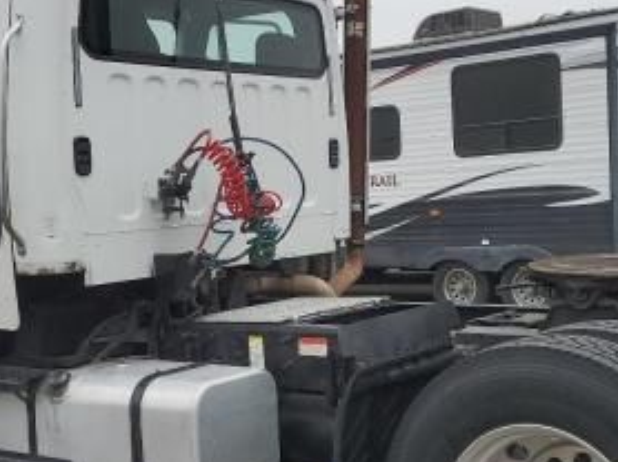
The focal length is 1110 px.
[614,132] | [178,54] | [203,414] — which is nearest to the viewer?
[203,414]

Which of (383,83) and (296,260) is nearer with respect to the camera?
(296,260)

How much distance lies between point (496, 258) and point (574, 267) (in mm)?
6688

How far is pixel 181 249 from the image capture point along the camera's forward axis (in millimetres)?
4834

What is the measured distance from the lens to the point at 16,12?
14.3 ft

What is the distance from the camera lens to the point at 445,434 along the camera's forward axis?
10.6 feet

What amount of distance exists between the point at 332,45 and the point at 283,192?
2.75 feet

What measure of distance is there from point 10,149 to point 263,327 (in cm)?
118

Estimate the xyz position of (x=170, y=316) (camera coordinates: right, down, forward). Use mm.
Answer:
(-595, 369, 4820)

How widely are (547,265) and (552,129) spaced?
6.34 meters

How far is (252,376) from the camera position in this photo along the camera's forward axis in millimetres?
4202

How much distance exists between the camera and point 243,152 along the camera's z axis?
4983mm

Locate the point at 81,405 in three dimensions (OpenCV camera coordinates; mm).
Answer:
(-878, 676, 4338)

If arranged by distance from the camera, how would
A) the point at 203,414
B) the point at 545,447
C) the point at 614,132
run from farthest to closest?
the point at 614,132, the point at 203,414, the point at 545,447

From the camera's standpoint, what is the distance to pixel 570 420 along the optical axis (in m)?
2.98

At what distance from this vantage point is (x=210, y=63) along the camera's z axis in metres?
4.98

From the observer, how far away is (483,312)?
16.9 feet

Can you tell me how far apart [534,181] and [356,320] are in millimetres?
6789

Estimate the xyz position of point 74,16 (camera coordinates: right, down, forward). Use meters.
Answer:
(-0.90, -0.83, 4.42)

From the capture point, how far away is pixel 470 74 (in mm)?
11169

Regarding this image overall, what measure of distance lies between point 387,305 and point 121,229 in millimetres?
1146

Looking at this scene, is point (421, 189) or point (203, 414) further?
point (421, 189)

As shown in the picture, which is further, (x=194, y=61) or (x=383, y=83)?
(x=383, y=83)
